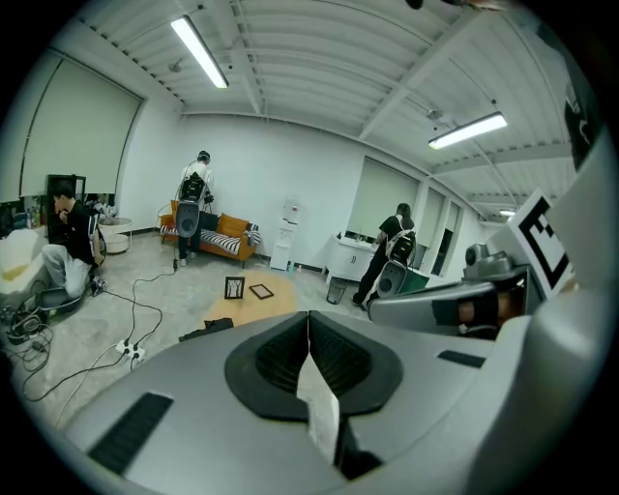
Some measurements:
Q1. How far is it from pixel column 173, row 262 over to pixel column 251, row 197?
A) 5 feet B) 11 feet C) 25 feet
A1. A

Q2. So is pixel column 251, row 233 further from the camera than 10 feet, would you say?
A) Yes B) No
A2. B

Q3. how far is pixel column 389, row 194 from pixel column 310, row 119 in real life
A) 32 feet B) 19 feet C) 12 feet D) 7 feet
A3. D

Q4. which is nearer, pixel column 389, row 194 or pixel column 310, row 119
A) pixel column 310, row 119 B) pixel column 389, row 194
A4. A

